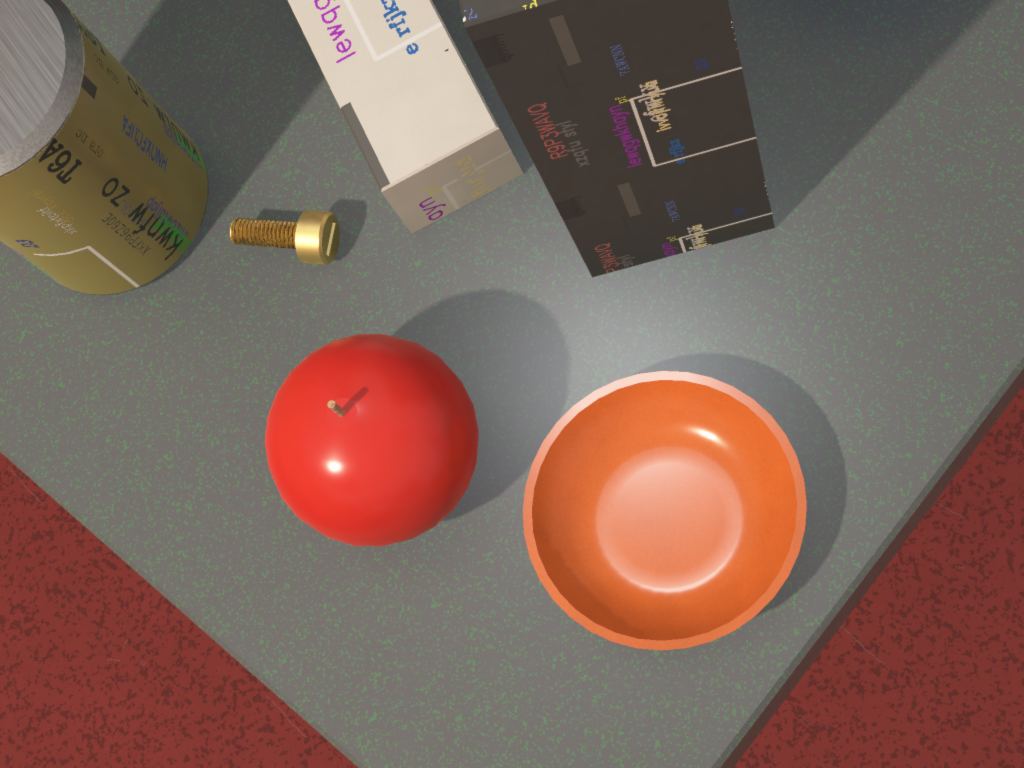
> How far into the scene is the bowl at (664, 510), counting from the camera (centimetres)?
55.7 cm.
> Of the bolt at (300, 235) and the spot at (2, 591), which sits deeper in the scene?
The spot at (2, 591).
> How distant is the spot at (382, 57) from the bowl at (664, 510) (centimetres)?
18.4 cm.
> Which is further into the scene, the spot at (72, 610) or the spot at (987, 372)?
The spot at (72, 610).
